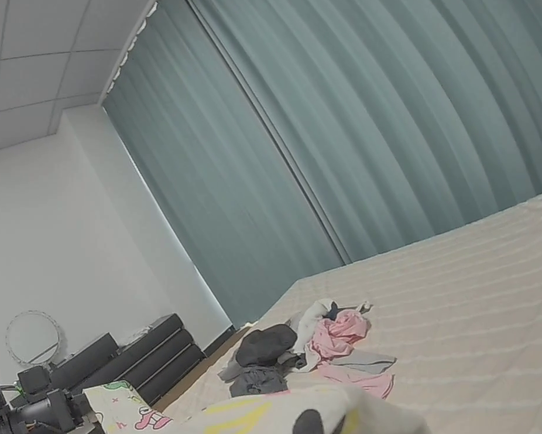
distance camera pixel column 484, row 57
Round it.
124 centimetres
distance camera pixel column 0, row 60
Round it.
163 centimetres
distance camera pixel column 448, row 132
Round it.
146 centimetres
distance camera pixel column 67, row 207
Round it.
271 centimetres
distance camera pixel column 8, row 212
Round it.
229 centimetres
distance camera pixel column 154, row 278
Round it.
271 centimetres
